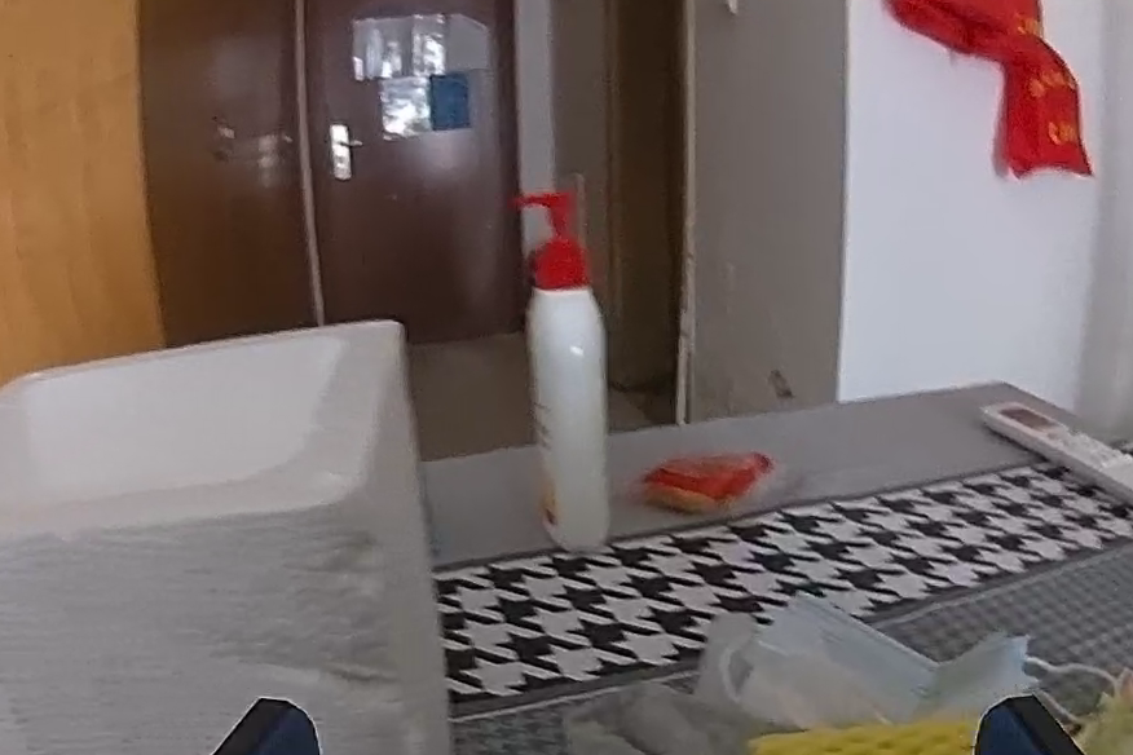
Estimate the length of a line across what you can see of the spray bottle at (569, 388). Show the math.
Actual size ≈ 19.7 cm
Endpoints: (557, 193), (579, 548)
Apparent size = √((579 - 557)² + (548 - 193)²) = 356 px
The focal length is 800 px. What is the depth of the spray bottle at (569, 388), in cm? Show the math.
Depth = focal length × actual size / apparent size = 800 × 19.7 / 356 = 44.3 cm
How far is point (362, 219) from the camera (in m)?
3.524
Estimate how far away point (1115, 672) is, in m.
0.328
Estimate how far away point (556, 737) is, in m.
0.316
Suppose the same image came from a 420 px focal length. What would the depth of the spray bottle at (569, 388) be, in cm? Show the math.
Depth = focal length × actual size / apparent size = 420 × 19.7 / 356 = 23.2 cm
